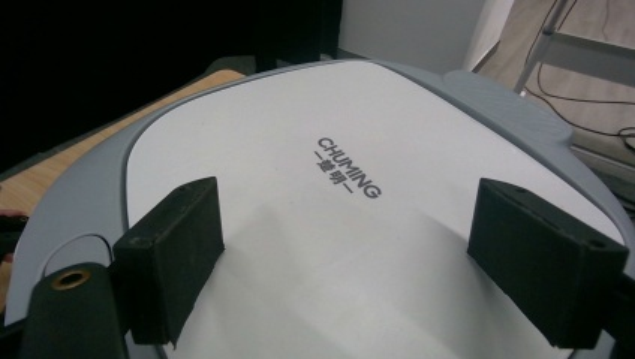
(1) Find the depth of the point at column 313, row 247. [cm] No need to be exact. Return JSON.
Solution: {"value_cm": 11}
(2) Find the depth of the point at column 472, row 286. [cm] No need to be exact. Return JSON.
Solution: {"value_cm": 9}
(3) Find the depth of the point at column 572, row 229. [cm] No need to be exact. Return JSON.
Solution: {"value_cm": 6}
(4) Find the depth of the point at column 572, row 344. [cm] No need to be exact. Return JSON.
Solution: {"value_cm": 6}
